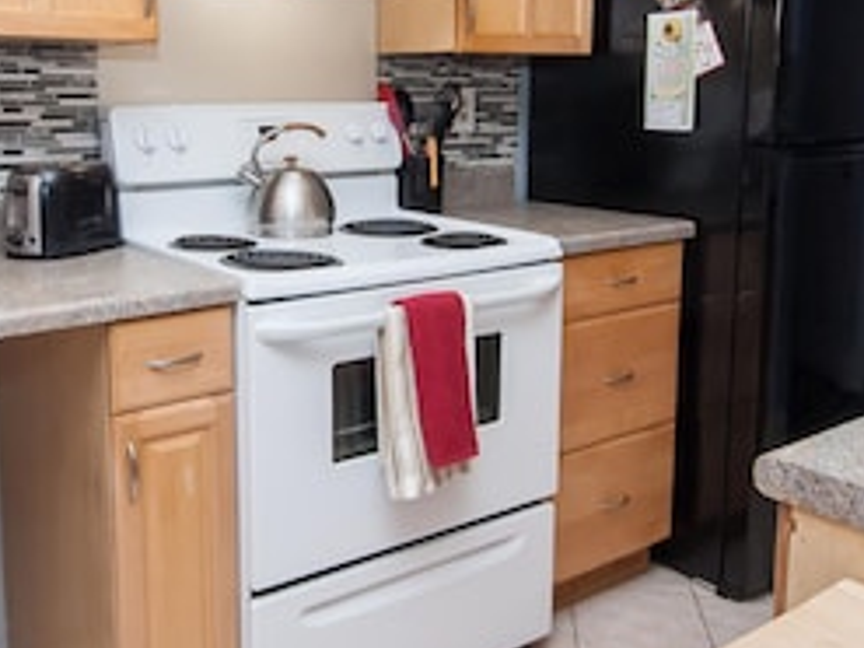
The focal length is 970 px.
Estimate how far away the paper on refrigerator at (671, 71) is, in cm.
237.3
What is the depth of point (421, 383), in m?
1.76
